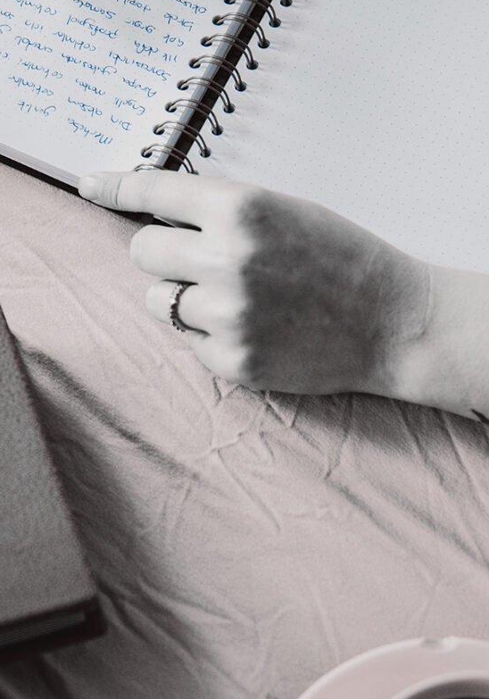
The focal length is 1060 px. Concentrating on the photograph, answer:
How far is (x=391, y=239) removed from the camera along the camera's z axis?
2.04 feet

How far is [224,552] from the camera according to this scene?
0.54m

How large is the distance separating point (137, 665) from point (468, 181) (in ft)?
1.09

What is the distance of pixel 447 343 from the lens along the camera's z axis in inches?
22.8

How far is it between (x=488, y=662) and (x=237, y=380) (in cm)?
19

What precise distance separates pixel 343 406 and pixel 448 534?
0.09m

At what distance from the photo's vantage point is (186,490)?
55 cm

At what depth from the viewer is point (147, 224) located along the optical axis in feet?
2.00

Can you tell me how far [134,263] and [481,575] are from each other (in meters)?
0.25

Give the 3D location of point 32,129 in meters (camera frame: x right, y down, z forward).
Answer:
(-0.12, -0.12, 0.61)

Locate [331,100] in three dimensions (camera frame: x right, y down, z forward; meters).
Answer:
(0.05, -0.14, 0.64)

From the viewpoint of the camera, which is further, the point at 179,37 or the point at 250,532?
the point at 179,37

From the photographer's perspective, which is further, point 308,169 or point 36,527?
point 308,169

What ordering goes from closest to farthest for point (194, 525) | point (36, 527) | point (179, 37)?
point (36, 527)
point (194, 525)
point (179, 37)

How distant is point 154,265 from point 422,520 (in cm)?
20

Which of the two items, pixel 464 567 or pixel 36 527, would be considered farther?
pixel 464 567

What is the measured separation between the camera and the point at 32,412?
49 centimetres

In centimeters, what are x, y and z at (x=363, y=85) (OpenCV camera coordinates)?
(7, -15, 65)

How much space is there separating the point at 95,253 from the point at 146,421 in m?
0.10

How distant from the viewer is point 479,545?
56 centimetres

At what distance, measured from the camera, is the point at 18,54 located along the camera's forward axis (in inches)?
24.8

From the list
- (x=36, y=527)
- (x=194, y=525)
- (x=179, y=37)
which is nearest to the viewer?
(x=36, y=527)

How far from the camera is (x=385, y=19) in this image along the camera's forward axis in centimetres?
67
